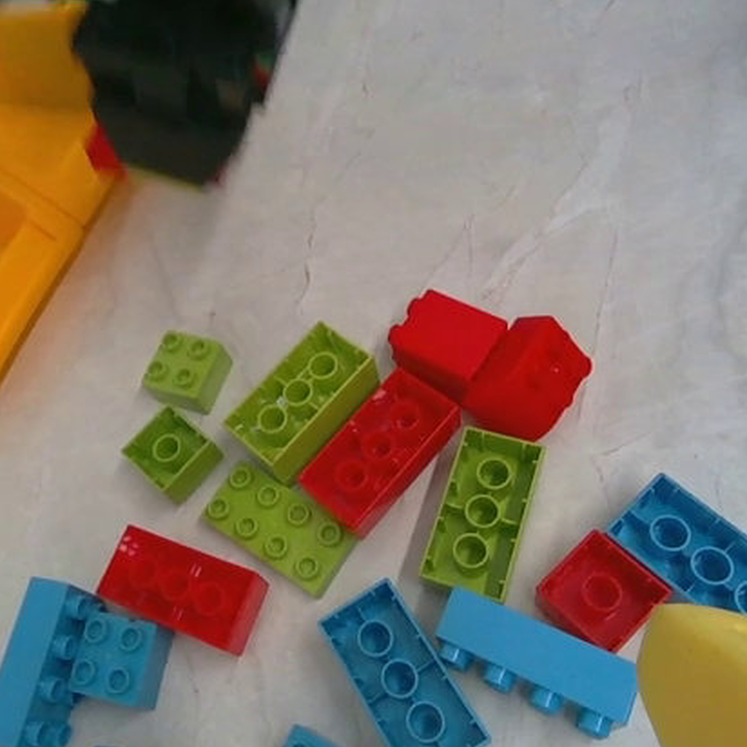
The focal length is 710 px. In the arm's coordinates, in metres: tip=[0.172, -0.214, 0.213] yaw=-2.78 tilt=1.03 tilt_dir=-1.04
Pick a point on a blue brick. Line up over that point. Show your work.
Blue brick: at (426, 722)
Where the gripper would land: (426, 745)
Error right in the picture ≈ 0.001 m
Error up in the picture ≈ 0.007 m
Picture right, in the arm's axes = (cos(yaw), sin(yaw)) = (cos(-2.78), sin(-2.78)) = (-0.935, -0.354)
Picture up, in the arm's axes = (-sin(yaw), cos(yaw)) = (0.354, -0.935)
Move = error right * picture right + error up * picture up = 0.001 * (-0.935, -0.354) + 0.007 * (0.354, -0.935) = (0.002, -0.007) m
Target = tip + move = (0.172, -0.214) + (0.002, -0.007) = (0.174, -0.221) m
Distance to move = sqrt(0.002^2 + (-0.007)^2) = 0.007 m
Lined up to begin with (within 0.02 m)? 0.007 < 0.02, so yes
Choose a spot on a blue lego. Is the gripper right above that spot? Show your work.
Blue lego: at (515, 646)
Where the gripper would land: (426, 745)
Error right in the picture ≈ 0.034 m
Error up in the picture ≈ 0.028 m
Picture right, in the arm's axes = (cos(yaw), sin(yaw)) = (cos(-2.78), sin(-2.78)) = (-0.935, -0.354)
Picture up, in the arm's axes = (-sin(yaw), cos(yaw)) = (0.354, -0.935)
Move = error right * picture right + error up * picture up = 0.034 * (-0.935, -0.354) + 0.028 * (0.354, -0.935) = (-0.022, -0.038) m
Target = tip + move = (0.172, -0.214) + (-0.022, -0.038) = (0.150, -0.252) m
Distance to move = sqrt((-0.022)^2 + (-0.038)^2) = 0.044 m
Lined up (within 0.02 m)? 0.044 >= 0.02, so no
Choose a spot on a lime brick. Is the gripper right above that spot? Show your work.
Lime brick: at (254, 510)
Where the gripper would land: (426, 745)
Error right in the picture ≈ -0.063 m
Error up in the picture ≈ 0.092 m
Picture right, in the arm's axes = (cos(yaw), sin(yaw)) = (cos(-2.78), sin(-2.78)) = (-0.935, -0.354)
Picture up, in the arm's axes = (-sin(yaw), cos(yaw)) = (0.354, -0.935)
Move = error right * picture right + error up * picture up = -0.063 * (-0.935, -0.354) + 0.092 * (0.354, -0.935) = (0.091, -0.064) m
Target = tip + move = (0.172, -0.214) + (0.091, -0.064) = (0.263, -0.278) m
Distance to move = sqrt(0.091^2 + (-0.064)^2) = 0.111 m
Lined up (within 0.02 m)? 0.111 >= 0.02, so no
